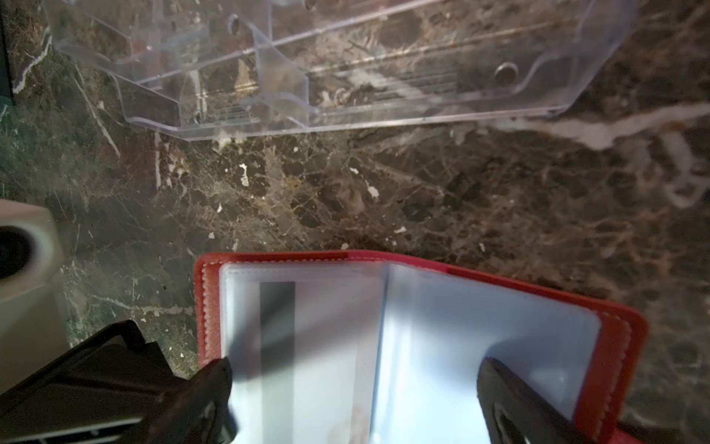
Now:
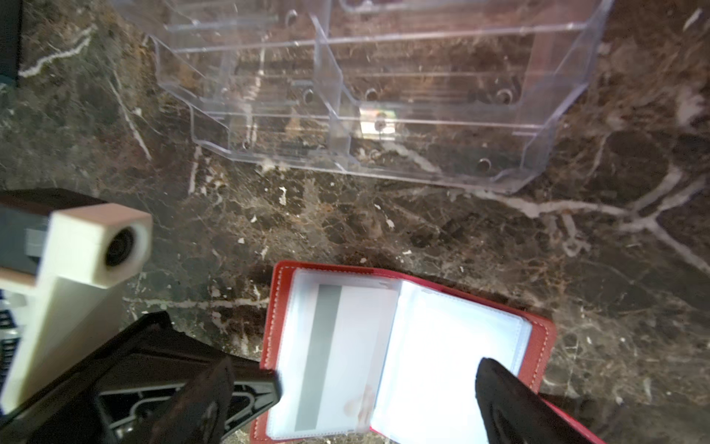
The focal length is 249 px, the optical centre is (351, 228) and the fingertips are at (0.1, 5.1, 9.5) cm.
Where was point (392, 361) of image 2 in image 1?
[387, 374]
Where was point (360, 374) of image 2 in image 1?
[343, 394]
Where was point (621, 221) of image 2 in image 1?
out of view
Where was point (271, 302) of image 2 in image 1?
[202, 312]
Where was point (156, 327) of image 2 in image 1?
[115, 341]
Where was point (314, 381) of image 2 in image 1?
[279, 408]
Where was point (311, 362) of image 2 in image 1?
[269, 384]
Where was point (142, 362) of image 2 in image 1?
[56, 396]
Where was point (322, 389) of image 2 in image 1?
[292, 417]
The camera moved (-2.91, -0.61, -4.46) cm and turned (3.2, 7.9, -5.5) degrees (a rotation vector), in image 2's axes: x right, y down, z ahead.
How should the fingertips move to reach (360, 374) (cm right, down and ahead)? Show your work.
In image 1: (343, 394)
Lens distortion: small
Corrected for the turn = (343, 394) rotated by (-3.2, -7.9, 5.5) degrees = (290, 415)
Disparity in x = 290 − 360 = -70 px
Pixels from centre = 290 − 351 = -61 px
Depth = (focal length × move right − pixels from centre × move ahead) ÷ disparity = (249 × (-2.91) − (-61) × (-4.46)) ÷ (-70) = (-724.59 − 272.06) ÷ (-70) = -996.65 ÷ (-70) = 14.2 cm
Right of the camera ≈ 0.5 cm
Down from the camera ≈ 7.8 cm
From the fingertips = (right, down, depth) − fingertips = (0.5, 7.8, 14.2) − (0.1, 5.1, 9.5) = (0.4, 2.7, 4.7) cm
Would closing now pinch that exact spot? no
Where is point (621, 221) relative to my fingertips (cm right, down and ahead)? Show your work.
In image 1: out of view, so can't triangulate
Depth ≈ 12.0 cm
Right of the camera = (x − centre x) × depth ÷ focal length = (621 − 351) × 12.0 ÷ 249 = 13.0 cm
Down from the camera = (y − centre y) × depth ÷ focal length = (221 − 228) × 12.0 ÷ 249 = -0.3 cm
From the fingertips = (right, down, depth) − fingertips = (13.0, -0.3, 12.0) − (0.1, 5.1, 9.5) = (12.9, -5.4, 2.5) cm
Would closing now pinch that exact spot? no
